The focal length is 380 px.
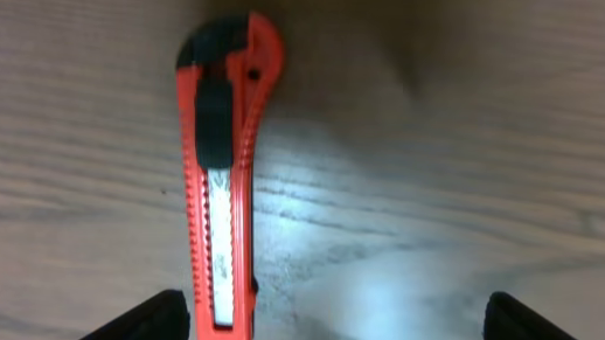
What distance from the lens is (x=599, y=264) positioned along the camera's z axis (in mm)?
163

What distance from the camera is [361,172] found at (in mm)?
157

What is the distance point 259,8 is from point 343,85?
42 mm

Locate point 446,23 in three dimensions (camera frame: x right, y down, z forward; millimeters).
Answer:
(54, -55, 139)

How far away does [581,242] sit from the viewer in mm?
161

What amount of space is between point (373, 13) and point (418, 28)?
1.8cm

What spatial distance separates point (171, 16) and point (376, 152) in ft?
0.31

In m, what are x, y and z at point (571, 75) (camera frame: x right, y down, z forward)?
(0.106, -0.037, 0.141)

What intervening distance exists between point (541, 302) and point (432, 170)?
88mm

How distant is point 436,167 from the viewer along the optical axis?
15.5cm

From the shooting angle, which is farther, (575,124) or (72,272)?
(72,272)

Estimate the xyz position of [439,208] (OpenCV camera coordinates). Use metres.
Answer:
(0.059, 0.017, 0.160)

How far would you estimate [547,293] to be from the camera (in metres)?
0.17

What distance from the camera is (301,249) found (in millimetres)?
169

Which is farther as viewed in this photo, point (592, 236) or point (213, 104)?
point (592, 236)

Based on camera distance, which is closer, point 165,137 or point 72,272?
point 165,137

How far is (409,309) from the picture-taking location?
17.5 cm

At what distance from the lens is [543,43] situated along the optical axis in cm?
13.9

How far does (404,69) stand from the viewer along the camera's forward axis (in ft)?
0.47

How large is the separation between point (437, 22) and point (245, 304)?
0.457 feet

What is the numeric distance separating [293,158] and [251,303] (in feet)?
0.23
